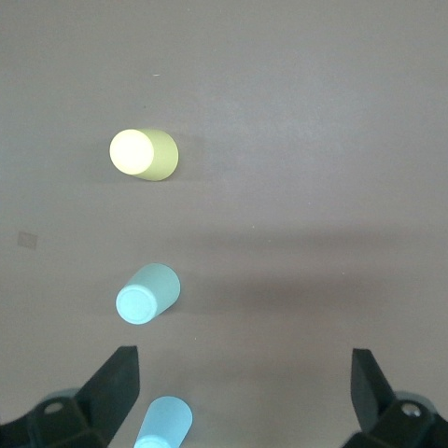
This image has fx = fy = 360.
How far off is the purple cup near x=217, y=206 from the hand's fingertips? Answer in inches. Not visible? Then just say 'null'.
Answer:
null
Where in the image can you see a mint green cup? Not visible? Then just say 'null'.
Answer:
x=148, y=293
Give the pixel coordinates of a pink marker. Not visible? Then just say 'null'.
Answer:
null
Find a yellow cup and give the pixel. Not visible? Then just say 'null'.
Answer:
x=145, y=154
